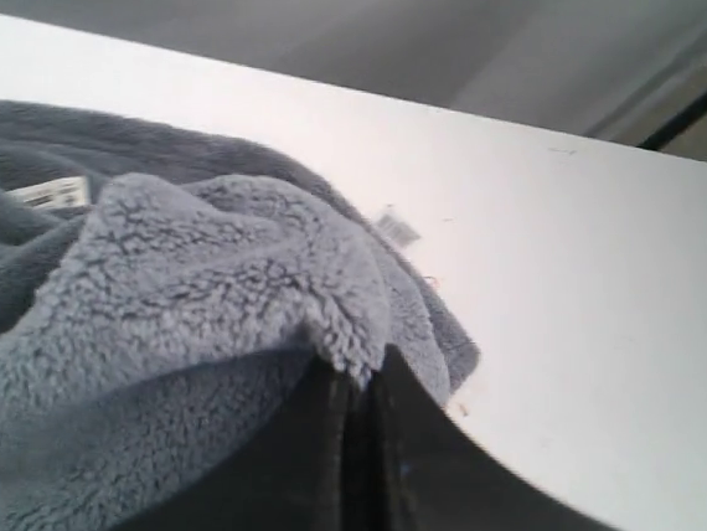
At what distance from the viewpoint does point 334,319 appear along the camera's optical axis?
109 mm

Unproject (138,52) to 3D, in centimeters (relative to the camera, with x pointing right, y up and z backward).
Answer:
(-12.3, 12.2, -34.9)

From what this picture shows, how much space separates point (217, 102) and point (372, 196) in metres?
0.108

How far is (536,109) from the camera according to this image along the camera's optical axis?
2.873 ft

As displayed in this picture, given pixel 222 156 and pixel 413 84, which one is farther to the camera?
pixel 413 84

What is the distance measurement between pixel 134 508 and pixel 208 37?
0.656 metres

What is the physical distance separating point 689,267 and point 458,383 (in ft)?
0.741

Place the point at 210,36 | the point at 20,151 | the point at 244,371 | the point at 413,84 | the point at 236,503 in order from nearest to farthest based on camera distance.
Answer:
the point at 236,503 → the point at 244,371 → the point at 20,151 → the point at 210,36 → the point at 413,84

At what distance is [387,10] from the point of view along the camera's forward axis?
2.239ft

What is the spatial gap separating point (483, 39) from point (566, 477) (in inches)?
21.86

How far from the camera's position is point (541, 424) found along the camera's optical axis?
0.358 meters

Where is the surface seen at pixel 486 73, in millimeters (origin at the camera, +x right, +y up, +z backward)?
(174, 251, -797)

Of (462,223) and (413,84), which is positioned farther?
(413,84)

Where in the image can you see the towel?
(204, 313)

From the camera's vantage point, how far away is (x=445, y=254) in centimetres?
37.8

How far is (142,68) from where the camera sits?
1.136 ft

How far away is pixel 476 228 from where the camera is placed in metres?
0.394

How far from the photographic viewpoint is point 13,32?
0.323 m
